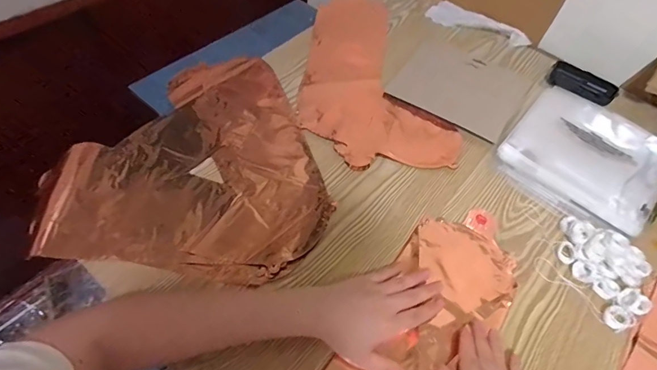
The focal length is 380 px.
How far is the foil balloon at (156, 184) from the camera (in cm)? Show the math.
Opposite edges: (38, 207), (335, 207)
True span ≈ 41.3 cm
Span in pixels = 335 - 38 = 297 px
Depth = focal length * true span / span in pixels = 380 * 41.3 / 297 = 52.8 cm
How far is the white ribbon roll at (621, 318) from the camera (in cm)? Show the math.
Opposite edges: (604, 309), (632, 326)
True span ≈ 3.7 cm
Span in pixels = sqrt((632 - 604)^2 + (326 - 309)^2) = 33 px
Depth = focal length * true span / span in pixels = 380 * 3.7 / 33 = 42.6 cm
